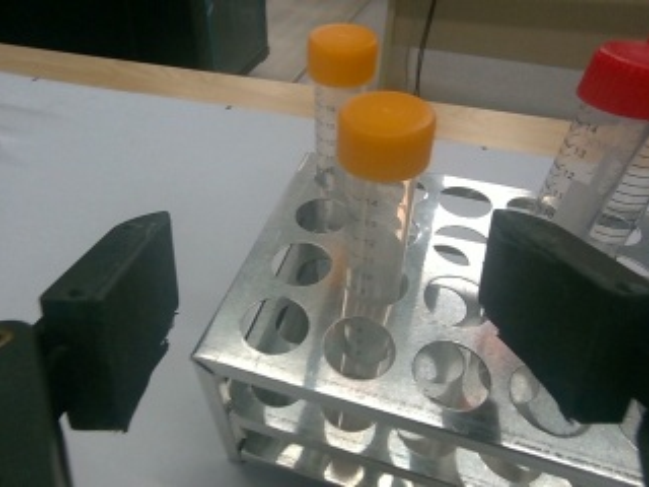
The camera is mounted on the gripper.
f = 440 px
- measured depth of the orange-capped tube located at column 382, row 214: 10.5 cm
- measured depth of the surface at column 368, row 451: 12.3 cm
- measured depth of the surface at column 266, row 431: 13.1 cm
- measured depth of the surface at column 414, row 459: 12.1 cm
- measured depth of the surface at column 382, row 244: 11.2 cm
